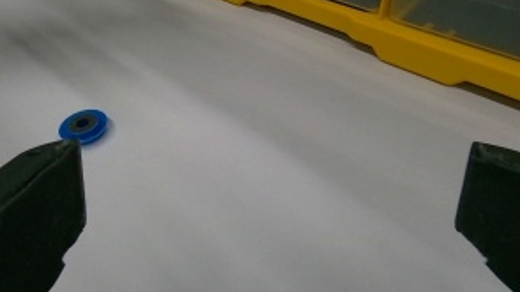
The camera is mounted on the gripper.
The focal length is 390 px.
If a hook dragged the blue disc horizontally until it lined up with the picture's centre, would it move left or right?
right

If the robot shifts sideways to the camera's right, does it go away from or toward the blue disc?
away from

